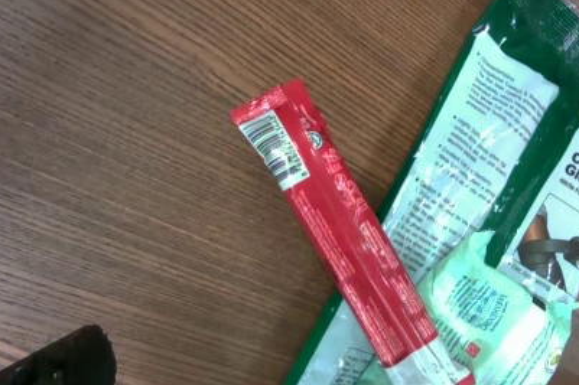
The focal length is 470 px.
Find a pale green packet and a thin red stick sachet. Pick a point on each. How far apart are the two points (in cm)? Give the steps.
Pale green packet: at (506, 336), depth ≈ 20.3 cm
Thin red stick sachet: at (280, 121), depth ≈ 19.0 cm
Offset across the image ≈ 13.2 cm
Depth offset = 20.3 - 19.0 = 1.3 cm
Straight-line distance = sqrt(offset across the image^2 + depth offset^2) = sqrt(13.2^2 + 1.3^2) = 13.3 cm
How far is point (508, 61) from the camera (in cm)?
22.6
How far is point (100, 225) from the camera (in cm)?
17.7
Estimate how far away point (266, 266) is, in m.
0.203
